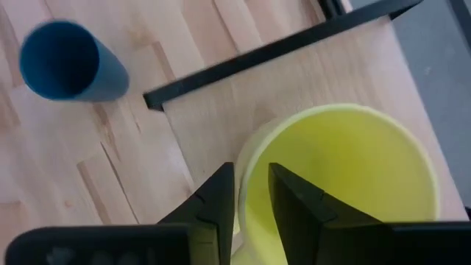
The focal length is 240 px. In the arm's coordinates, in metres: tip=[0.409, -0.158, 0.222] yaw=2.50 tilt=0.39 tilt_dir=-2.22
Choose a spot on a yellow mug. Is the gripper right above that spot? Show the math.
Yellow mug: at (360, 166)
Spot straight below the gripper: (257, 173)
Gap right in the image ~ 0.066 m
Gap up in the image ~ -0.001 m
Image right, in the arm's axes = (cos(yaw), sin(yaw)) = (cos(2.50), sin(2.50)) = (-0.801, 0.598)
Image up, in the arm's axes = (-sin(yaw), cos(yaw)) = (-0.598, -0.801)
Move = gap right * image right + gap up * image up = 0.066 * (-0.801, 0.598) + (-0.001) * (-0.598, -0.801) = (-0.052, 0.040) m
Goal = tip + move = (0.409, -0.158) + (-0.052, 0.040) = (0.357, -0.118) m
Length of the move = sqrt((-0.052)**2 + 0.040**2) = 0.066 m
Lined up (within 0.02 m)? 0.066 >= 0.02, so no
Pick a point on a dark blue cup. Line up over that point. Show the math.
Dark blue cup: at (72, 70)
Spot straight below the gripper: (257, 173)
Gap right in the image ~ -0.210 m
Gap up in the image ~ 0.099 m
Image right, in the arm's axes = (cos(yaw), sin(yaw)) = (cos(2.50), sin(2.50)) = (-0.801, 0.598)
Image up, in the arm's axes = (-sin(yaw), cos(yaw)) = (-0.598, -0.801)
Move = gap right * image right + gap up * image up = -0.210 * (-0.801, 0.598) + 0.099 * (-0.598, -0.801) = (0.109, -0.205) m
Goal = tip + move = (0.409, -0.158) + (0.109, -0.205) = (0.518, -0.363) m
Length of the move = sqrt(0.109**2 + (-0.205)**2) = 0.232 m
Lined up to begin with (within 0.02 m)? 0.232 >= 0.02, so no
